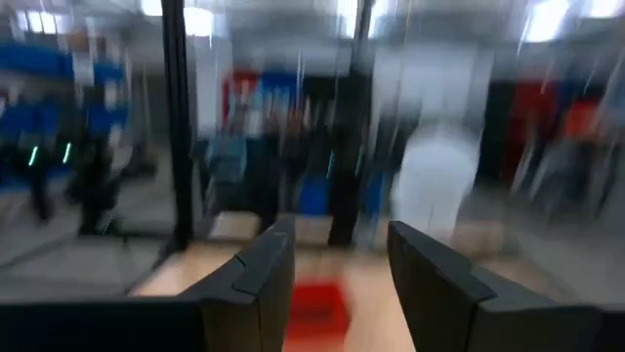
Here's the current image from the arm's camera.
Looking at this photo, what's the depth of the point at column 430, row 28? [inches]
145.7

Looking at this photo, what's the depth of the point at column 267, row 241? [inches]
3.3

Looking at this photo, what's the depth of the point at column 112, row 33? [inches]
136.8

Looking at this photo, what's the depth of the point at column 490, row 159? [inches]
140.8

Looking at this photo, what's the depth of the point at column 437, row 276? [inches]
2.8

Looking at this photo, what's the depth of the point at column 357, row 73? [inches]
143.8

